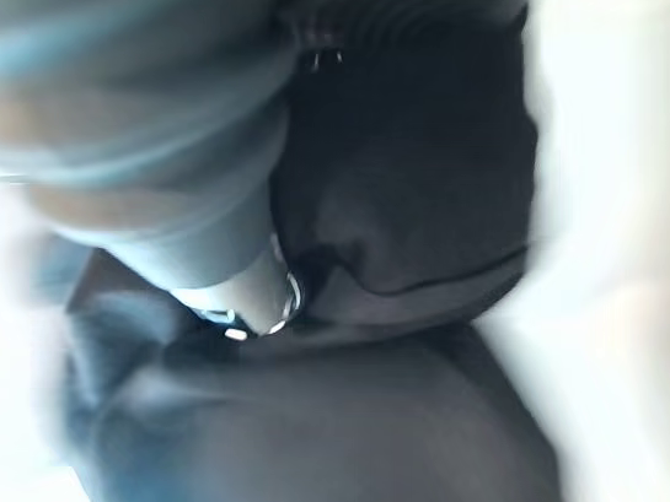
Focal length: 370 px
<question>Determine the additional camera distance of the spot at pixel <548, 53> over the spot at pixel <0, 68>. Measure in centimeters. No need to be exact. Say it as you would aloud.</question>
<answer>Seven centimetres</answer>
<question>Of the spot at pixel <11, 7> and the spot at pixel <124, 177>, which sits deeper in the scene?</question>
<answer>The spot at pixel <124, 177></answer>
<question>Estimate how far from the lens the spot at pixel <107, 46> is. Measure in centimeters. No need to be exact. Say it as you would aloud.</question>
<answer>Eight centimetres</answer>
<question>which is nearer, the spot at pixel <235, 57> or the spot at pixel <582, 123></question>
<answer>The spot at pixel <235, 57></answer>
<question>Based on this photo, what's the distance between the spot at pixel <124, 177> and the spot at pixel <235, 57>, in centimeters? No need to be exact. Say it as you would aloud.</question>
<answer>Five centimetres</answer>
